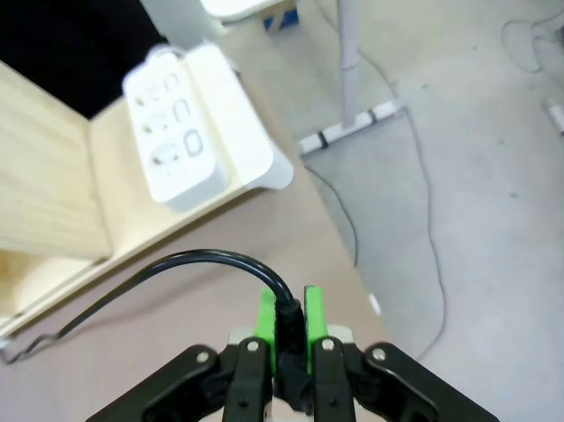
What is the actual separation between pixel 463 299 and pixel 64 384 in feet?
4.169

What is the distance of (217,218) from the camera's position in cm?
36.9

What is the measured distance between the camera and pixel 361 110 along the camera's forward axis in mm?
1332

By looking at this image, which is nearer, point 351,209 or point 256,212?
point 256,212

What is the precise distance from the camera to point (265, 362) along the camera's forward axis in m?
0.093

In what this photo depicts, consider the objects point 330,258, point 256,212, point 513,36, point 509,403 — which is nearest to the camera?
point 330,258

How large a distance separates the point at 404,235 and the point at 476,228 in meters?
0.311

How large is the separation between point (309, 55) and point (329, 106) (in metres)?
0.319

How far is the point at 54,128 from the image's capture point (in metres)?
0.304

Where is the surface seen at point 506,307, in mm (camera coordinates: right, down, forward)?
(906, 384, 1053)

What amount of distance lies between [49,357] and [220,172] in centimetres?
40.9

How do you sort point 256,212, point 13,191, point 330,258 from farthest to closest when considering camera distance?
1. point 256,212
2. point 330,258
3. point 13,191

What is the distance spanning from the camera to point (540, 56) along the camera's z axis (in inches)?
48.27

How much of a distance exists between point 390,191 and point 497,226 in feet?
1.588

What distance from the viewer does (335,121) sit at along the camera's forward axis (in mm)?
1364

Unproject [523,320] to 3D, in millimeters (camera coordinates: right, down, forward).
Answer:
(997, 444, 1025)

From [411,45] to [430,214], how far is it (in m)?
0.839

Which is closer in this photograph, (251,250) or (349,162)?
(251,250)

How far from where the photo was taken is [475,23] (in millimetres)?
1334

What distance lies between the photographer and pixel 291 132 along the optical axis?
1395 mm

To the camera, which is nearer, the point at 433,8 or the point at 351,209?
the point at 351,209

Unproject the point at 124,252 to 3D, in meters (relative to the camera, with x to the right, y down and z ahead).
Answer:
(-0.171, 0.044, 0.326)

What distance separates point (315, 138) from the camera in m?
1.328
